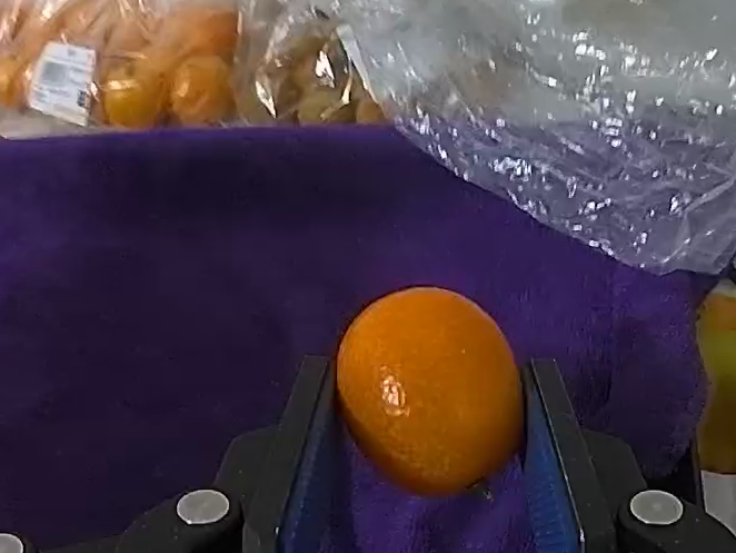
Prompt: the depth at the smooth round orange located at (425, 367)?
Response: 10.5cm

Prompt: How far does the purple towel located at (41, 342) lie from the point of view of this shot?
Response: 21.7cm

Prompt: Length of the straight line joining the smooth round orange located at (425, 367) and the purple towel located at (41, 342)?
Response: 18.1cm

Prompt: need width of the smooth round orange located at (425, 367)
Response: 2.9cm

